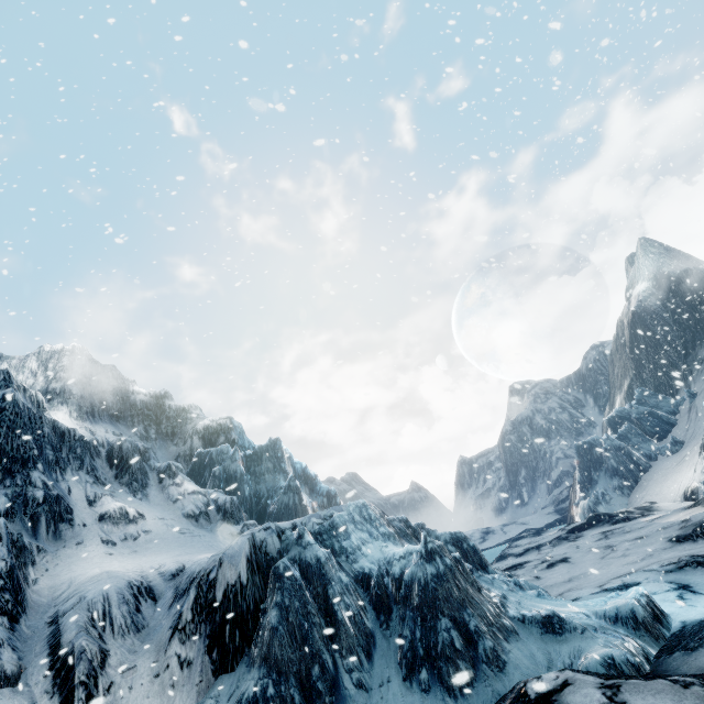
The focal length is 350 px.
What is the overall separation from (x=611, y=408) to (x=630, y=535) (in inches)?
1461

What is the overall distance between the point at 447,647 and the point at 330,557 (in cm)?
372

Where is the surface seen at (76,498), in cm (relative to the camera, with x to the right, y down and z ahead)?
(-1405, 749, 1795)

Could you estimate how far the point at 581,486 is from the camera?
37.8 m

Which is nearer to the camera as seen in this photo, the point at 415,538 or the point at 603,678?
the point at 603,678

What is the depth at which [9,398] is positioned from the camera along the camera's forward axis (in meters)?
18.0

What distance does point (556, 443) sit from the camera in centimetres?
7619

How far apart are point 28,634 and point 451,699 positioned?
33.8ft

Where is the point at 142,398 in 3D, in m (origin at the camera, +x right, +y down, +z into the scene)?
(-21.08, 4.70, 35.41)

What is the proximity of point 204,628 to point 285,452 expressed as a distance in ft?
74.4

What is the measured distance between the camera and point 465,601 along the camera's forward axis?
8367 mm

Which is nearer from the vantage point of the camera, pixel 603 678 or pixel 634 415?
pixel 603 678

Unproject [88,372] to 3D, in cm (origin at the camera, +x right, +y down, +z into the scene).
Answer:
(-2463, 190, 3291)

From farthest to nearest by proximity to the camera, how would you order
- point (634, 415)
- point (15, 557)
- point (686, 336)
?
point (686, 336) > point (634, 415) > point (15, 557)

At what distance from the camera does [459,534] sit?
13273mm

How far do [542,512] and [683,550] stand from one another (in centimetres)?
4962

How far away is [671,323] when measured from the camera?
4728cm

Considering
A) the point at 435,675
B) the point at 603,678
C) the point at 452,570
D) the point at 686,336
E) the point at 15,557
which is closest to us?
the point at 603,678

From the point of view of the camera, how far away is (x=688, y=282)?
47375 millimetres

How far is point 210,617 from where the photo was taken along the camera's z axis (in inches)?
354

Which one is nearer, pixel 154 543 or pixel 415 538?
pixel 415 538

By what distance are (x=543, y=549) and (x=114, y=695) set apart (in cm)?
2627

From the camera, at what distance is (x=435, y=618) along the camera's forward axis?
8062 millimetres
